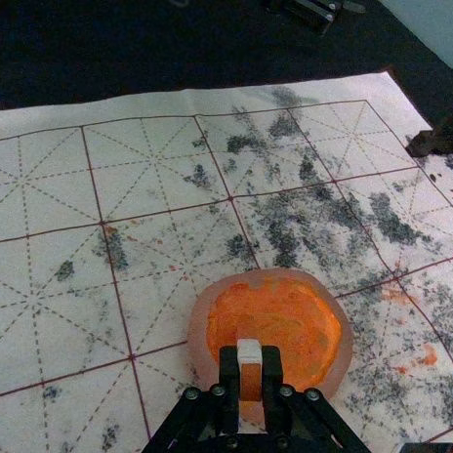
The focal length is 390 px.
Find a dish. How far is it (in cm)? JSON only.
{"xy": [205, 337], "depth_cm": 22.1}
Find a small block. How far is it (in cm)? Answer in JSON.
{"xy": [250, 354], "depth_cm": 14.8}
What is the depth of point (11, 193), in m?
0.273
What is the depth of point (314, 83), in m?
0.415
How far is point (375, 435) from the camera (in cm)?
22.1
